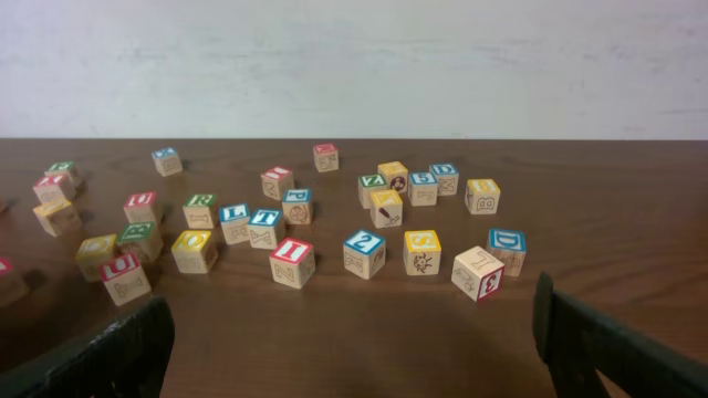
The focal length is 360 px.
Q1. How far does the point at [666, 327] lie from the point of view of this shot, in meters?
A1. Around 0.277 m.

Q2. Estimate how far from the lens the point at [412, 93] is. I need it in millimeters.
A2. I'd estimate 572 mm.

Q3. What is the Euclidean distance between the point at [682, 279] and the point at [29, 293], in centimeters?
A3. That's roughly 60.1 cm.

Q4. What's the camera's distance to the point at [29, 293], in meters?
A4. I'd estimate 0.336 m.

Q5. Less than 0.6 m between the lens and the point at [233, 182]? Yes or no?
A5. yes

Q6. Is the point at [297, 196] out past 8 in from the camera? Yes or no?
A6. yes

